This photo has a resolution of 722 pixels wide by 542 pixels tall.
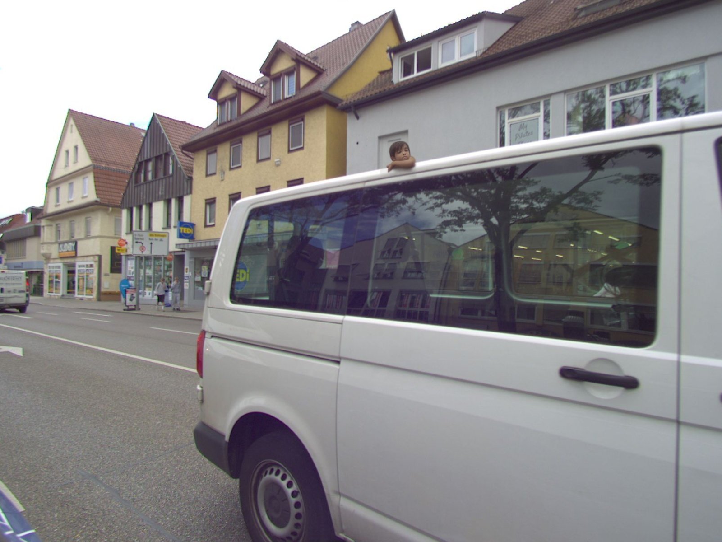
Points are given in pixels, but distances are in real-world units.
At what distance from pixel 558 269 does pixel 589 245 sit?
114 mm

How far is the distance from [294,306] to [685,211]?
2204 mm

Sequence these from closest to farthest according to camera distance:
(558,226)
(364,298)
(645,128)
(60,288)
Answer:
(645,128), (558,226), (364,298), (60,288)

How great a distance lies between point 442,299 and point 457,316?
0.20 metres

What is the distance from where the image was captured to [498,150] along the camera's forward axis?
167cm

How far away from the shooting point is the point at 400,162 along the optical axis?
1962 millimetres

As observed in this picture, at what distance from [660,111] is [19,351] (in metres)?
11.4

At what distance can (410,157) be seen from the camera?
1.65 m

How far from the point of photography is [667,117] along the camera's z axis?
1346mm

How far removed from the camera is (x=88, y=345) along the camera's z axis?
33.1 feet

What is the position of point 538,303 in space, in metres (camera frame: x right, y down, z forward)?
(1.20, 0.21, 3.09)

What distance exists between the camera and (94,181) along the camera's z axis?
109ft

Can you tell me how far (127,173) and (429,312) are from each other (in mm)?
37610

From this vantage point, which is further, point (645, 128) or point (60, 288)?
point (60, 288)

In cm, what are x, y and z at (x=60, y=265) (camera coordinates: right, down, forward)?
(-2567, -47, 3772)

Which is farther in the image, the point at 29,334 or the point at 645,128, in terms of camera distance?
the point at 29,334

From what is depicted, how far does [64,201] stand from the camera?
37.6m

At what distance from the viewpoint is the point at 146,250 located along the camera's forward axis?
22.7 meters

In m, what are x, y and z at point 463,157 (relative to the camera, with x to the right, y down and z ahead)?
(0.36, -0.39, 1.59)

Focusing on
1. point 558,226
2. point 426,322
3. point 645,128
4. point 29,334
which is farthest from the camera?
point 29,334

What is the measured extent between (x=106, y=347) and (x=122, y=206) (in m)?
23.8

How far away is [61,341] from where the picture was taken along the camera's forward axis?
1047 cm

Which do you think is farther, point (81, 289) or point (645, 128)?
point (81, 289)
